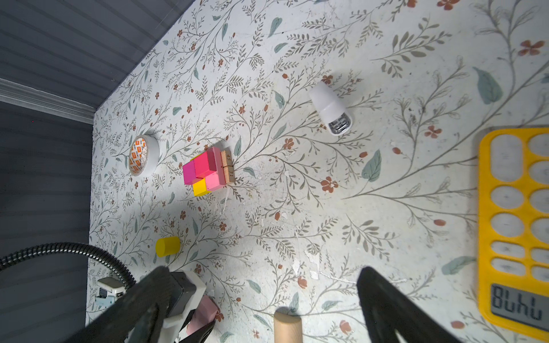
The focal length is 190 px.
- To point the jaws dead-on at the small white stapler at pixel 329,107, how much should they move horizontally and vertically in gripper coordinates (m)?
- Right by 0.068 m, then up by 0.050 m.
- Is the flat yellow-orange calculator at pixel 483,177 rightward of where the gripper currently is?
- Yes.
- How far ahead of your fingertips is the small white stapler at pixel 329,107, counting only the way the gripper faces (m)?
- 0.137 m.
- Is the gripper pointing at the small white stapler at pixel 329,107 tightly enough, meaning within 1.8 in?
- No.
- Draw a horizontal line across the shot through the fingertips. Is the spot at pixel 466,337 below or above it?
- Below.
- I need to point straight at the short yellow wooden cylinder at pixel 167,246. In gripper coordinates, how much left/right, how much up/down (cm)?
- Left by 17.0 cm, then down by 18.5 cm.
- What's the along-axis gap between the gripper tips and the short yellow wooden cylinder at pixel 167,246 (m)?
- 0.187 m.
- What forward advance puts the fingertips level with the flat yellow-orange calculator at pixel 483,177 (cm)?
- 7.2 cm.
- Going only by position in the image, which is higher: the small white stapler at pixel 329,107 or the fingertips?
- The small white stapler at pixel 329,107.
